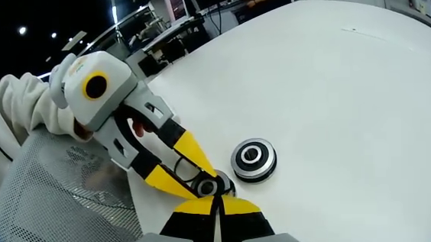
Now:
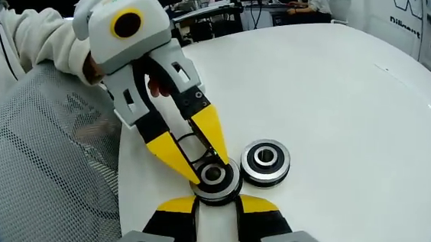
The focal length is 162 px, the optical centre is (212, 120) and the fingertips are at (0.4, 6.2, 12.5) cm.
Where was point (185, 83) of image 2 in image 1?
[160, 119]
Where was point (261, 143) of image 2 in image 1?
[246, 144]
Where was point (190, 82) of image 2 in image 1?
[164, 116]
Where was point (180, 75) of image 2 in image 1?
[155, 113]
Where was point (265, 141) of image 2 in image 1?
[249, 141]
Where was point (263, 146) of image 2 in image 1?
[247, 147]
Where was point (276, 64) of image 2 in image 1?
[244, 65]
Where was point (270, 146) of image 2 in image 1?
[254, 145]
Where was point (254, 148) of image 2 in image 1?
[240, 150]
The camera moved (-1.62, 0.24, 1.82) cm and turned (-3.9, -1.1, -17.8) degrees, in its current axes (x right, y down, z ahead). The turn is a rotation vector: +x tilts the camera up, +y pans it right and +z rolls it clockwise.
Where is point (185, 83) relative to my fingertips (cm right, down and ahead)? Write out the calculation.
Same point in image 1: (160, 119)
Lens distortion: too large to triangulate
Depth ≈ 13.3 cm
Right of the camera = (x − centre x) × depth ÷ focal length = (185 − 212) × 13.3 ÷ 162 = -2.2 cm
Down from the camera = (y − centre y) × depth ÷ focal length = (83 − 120) × 13.3 ÷ 162 = -3.0 cm
From the fingertips = (right, down, depth) − fingertips = (-2.2, -3.0, 13.3) − (0.4, 6.2, 12.5) = (-2.6, -9.2, 0.8) cm
Is that point where the fingertips would close? no
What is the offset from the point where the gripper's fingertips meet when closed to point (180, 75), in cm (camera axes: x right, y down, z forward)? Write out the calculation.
Same point in image 1: (155, 113)
Lens distortion: too large to triangulate
Depth ≈ 13.5 cm
Right of the camera ≈ -2.7 cm
Down from the camera ≈ -3.9 cm
From the fingertips = (right, down, depth) − fingertips = (-2.7, -3.9, 13.5) − (0.4, 6.2, 12.5) = (-3.1, -10.1, 1.0) cm
Is that point where the fingertips would close? no
